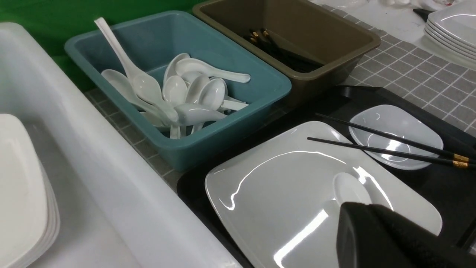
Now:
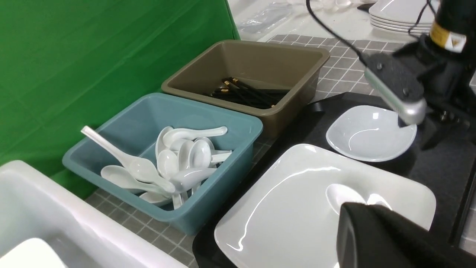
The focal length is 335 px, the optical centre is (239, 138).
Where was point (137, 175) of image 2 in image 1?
[138, 91]
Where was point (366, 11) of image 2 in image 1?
[422, 16]
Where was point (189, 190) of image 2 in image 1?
[189, 126]
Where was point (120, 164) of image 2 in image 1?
[124, 73]
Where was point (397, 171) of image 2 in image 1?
[408, 183]
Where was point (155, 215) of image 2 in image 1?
[151, 137]
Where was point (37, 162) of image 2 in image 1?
[38, 35]
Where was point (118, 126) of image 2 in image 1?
[134, 32]
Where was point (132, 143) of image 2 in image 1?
[142, 56]
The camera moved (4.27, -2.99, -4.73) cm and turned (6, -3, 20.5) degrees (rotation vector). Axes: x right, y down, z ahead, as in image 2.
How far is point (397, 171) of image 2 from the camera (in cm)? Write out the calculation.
In image 1: (408, 183)
Lens distortion: small
Corrected for the turn = (408, 183) rotated by (-6, 3, -20.5) degrees = (444, 152)
Shift in x = 444 - 397 = 47 px
Pixels from centre = 444 - 239 = 205 px
Depth = (focal length * move right - pixels from centre * move ahead) / shift = (335 * 4.27 - 205 * (-4.73)) / 47 = (1430.45 - (-969.65)) / 47 = 2400.1 / 47 = 51.1 cm
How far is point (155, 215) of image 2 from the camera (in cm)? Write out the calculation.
In image 1: (151, 137)
Lens distortion: small
Corrected for the turn = (151, 137) rotated by (-6, 3, -20.5) degrees = (180, 199)
Shift in x = 180 - 155 = 25 px
Pixels from centre = 180 - 239 = -59 px
Depth = (focal length * move right - pixels from centre * move ahead) / shift = (335 * 4.27 - (-59) * (-4.73)) / 25 = (1430.45 - 279.07) / 25 = 1151.38 / 25 = 46.1 cm
